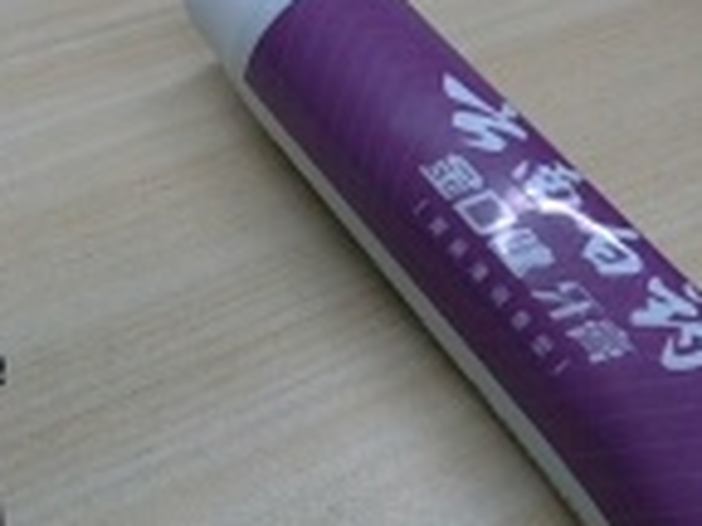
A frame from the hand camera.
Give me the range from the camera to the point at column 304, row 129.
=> 16.4 cm
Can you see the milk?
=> No
